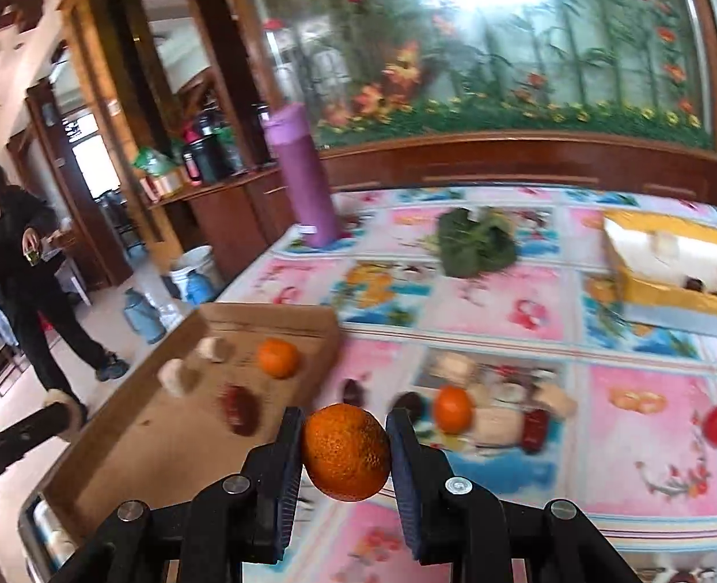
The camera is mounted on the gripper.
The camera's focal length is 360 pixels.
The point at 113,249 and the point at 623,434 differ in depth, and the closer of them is the point at 623,434.
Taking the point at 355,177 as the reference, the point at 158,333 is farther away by 0.5 m.
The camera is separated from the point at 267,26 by 1.2 m.
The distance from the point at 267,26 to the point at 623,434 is 1.7 m.
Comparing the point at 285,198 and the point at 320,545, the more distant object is the point at 285,198.
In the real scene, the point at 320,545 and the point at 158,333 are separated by 2.1 m, point to point.
